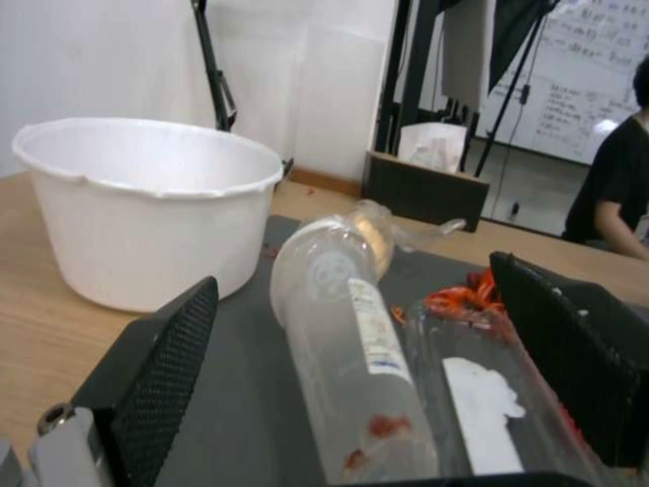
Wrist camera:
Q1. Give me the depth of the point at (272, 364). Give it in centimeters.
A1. 26.1

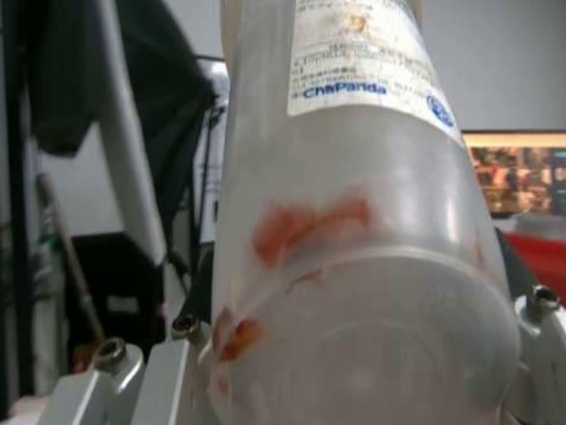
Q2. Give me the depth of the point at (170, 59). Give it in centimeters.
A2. 110.1

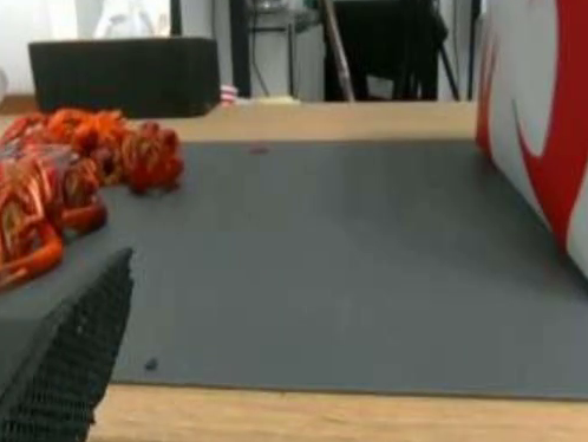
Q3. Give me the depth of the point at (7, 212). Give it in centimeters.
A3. 33.4

